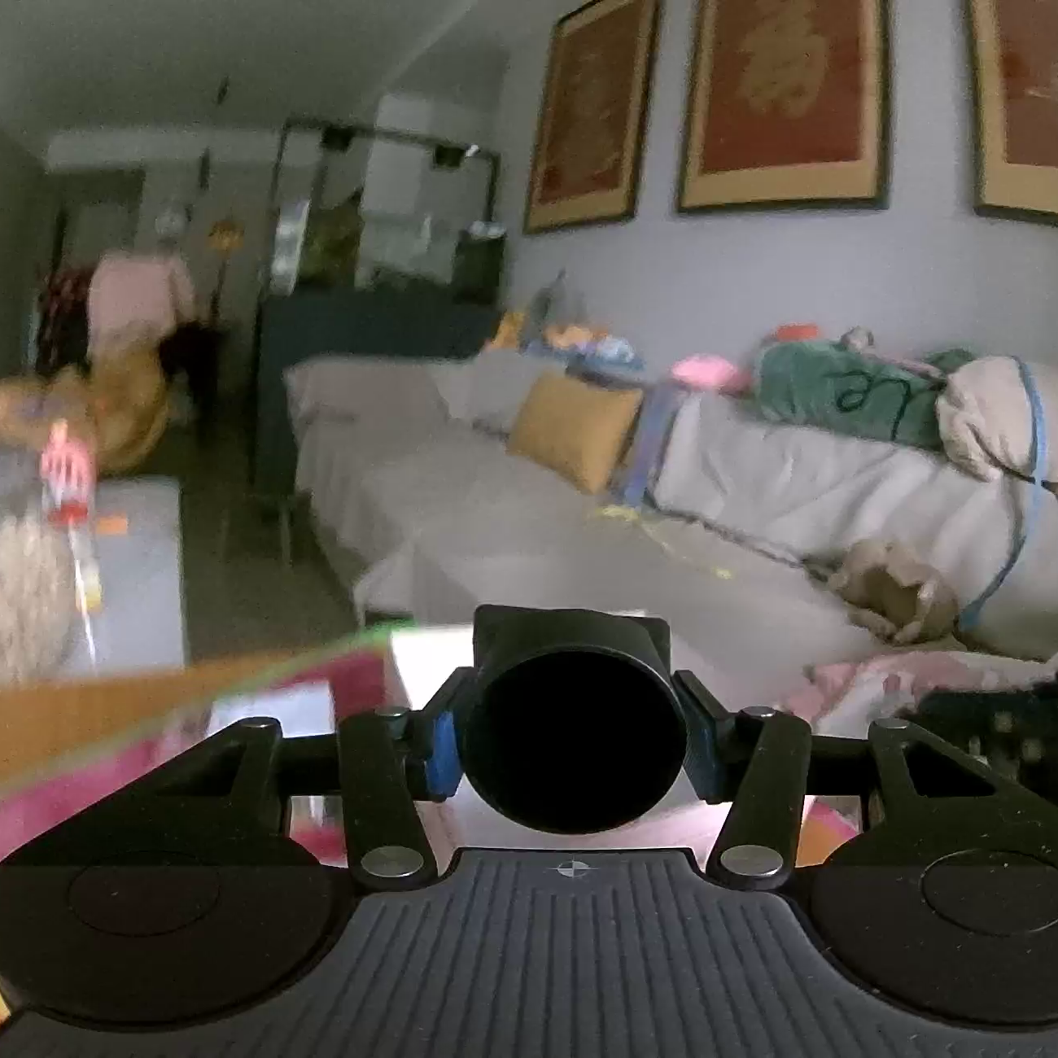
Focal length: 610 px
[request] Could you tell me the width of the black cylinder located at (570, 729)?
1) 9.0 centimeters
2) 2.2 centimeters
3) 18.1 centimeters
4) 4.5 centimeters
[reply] 4)
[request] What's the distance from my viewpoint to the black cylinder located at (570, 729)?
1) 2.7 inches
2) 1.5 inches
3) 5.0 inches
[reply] 3)
